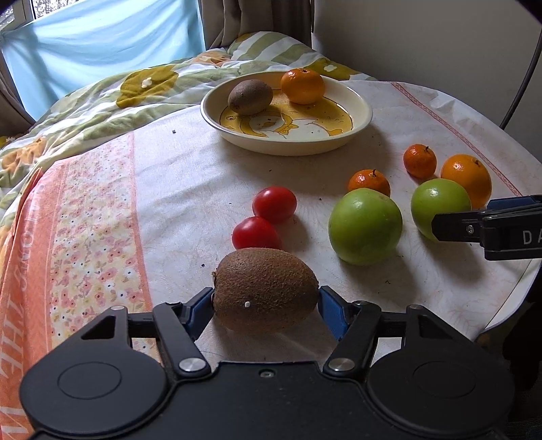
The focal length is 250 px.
Of the bowl near (287,129) and the brown kiwi near (266,290), the one nearer the lens is the brown kiwi.
The camera sees the orange near (304,86) at a depth of 0.269 meters.
The width across the brown kiwi near (266,290) works out to 0.054 meters.
